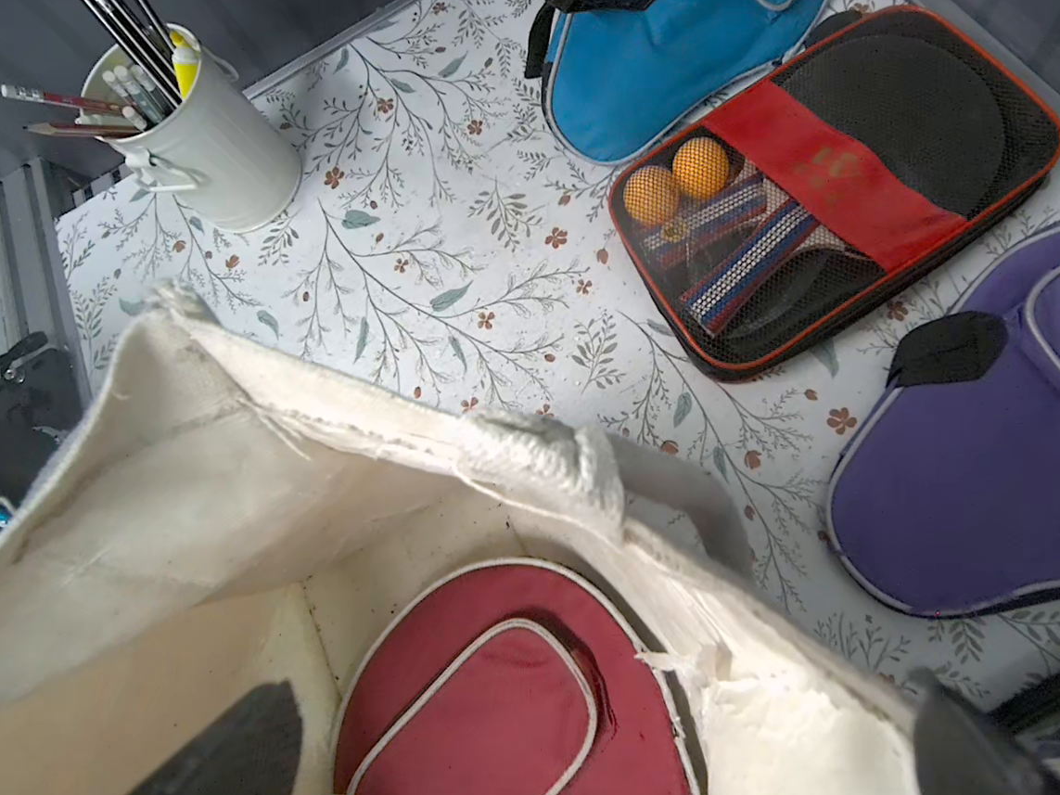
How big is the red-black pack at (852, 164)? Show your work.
Real size ~ 27.5 cm
Opposite edges: (659, 307), (995, 60)
Size in the image = sqrt((995 - 659)**2 + (307 - 60)**2) = 417 px
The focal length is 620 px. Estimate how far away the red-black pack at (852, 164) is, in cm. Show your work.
Depth = focal length * real size / size in the image = 620 * 27.5 / 417 = 40.9 cm
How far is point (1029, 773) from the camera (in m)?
0.077
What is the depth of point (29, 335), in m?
0.511
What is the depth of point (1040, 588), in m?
0.329
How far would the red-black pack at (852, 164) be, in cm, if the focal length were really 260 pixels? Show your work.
Depth = focal length * real size / size in the image = 260 * 27.5 / 417 = 17.1 cm
